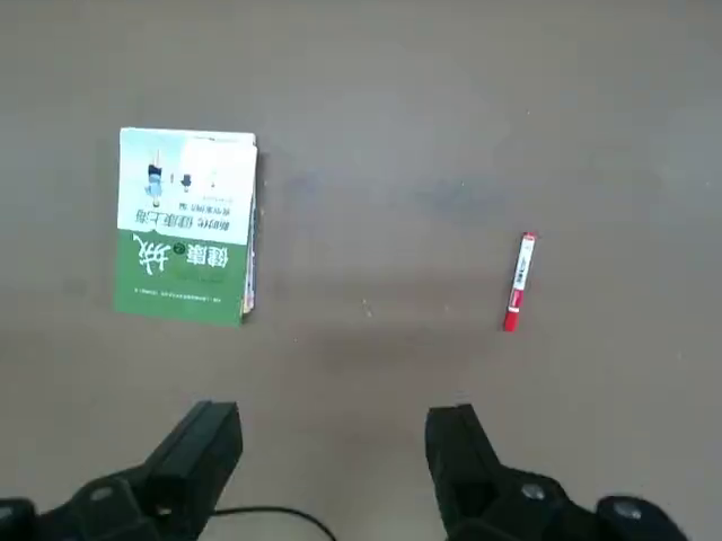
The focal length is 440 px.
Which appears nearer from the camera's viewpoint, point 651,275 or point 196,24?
point 196,24

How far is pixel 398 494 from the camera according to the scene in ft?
2.190

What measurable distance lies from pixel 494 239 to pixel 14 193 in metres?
0.675

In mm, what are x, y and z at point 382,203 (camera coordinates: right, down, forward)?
(26, -99, 603)

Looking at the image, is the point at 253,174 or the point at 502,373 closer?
the point at 253,174

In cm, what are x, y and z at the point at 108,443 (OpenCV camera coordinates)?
(-38.8, 25.6, 65.7)

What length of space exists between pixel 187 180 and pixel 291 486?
473mm

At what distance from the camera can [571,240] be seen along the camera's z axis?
24.01 inches

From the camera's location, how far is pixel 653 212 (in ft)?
1.980

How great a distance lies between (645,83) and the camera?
1.896 feet

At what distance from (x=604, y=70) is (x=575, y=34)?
0.061 m

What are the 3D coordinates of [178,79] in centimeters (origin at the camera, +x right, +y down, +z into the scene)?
(-24.9, -26.3, 58.0)

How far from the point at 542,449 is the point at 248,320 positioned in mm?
479

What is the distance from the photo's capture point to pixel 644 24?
56.6cm

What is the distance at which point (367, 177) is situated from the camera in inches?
23.54

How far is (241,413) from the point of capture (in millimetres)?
650

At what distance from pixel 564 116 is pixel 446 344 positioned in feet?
1.156

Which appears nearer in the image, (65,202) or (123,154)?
(123,154)

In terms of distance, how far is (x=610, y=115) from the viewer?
584 millimetres

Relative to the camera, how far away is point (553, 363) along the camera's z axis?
2.086 ft

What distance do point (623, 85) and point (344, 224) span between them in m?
0.418
